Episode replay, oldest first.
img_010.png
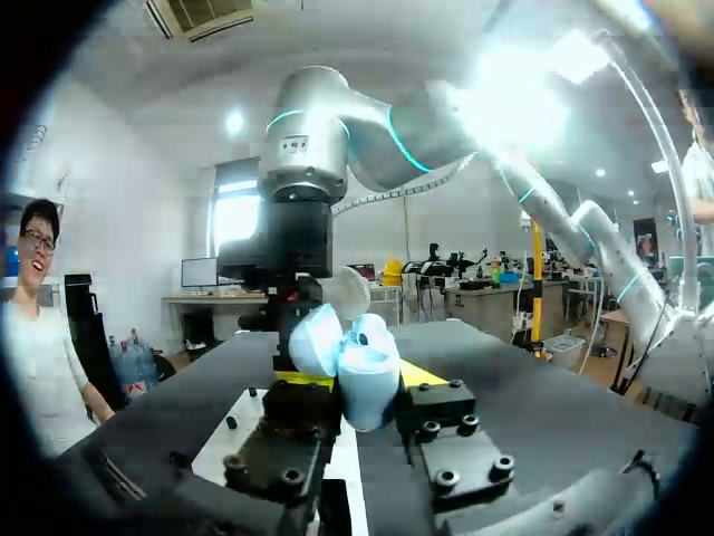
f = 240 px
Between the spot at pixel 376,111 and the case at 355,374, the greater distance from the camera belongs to the spot at pixel 376,111.
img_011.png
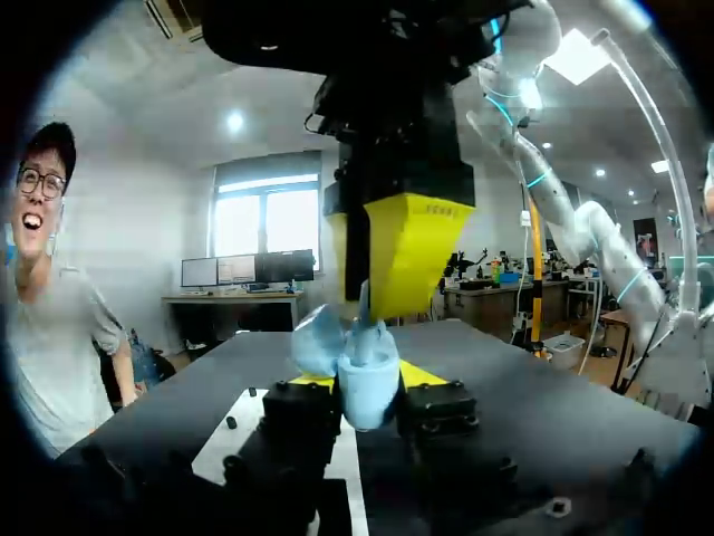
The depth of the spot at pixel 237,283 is 2333 millimetres.
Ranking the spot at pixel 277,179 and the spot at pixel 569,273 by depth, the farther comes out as the spot at pixel 277,179.
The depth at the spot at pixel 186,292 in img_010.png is 2231 millimetres.
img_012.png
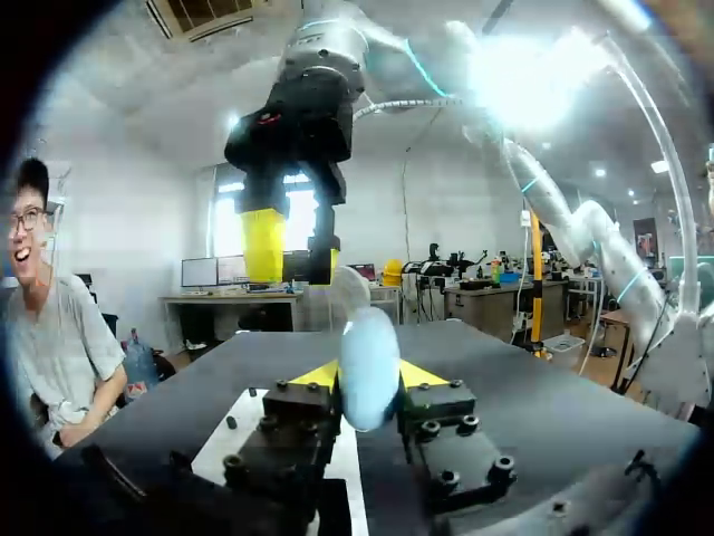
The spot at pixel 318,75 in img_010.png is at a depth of 203 millimetres.
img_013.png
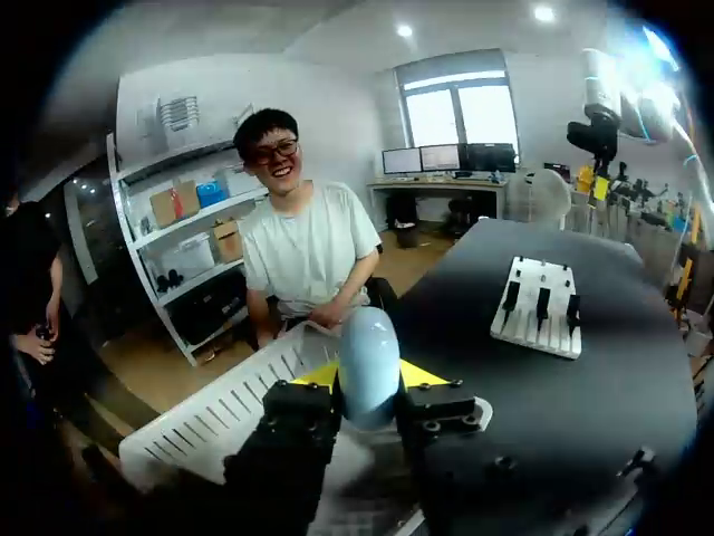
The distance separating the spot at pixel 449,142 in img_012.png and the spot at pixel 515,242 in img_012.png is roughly 1691 millimetres.
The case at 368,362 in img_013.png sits 84 millimetres from the camera.
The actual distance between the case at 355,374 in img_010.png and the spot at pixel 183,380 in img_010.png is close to 406 millimetres.
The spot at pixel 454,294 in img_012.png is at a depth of 1689 millimetres.
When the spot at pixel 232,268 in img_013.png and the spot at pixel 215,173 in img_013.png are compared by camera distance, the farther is the spot at pixel 232,268 in img_013.png.
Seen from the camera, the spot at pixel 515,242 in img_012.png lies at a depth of 2805 millimetres.
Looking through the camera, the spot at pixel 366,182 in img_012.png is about 2798 millimetres away.
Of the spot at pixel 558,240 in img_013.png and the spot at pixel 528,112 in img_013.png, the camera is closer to the spot at pixel 558,240 in img_013.png.
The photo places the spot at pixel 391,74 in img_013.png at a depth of 2503 millimetres.
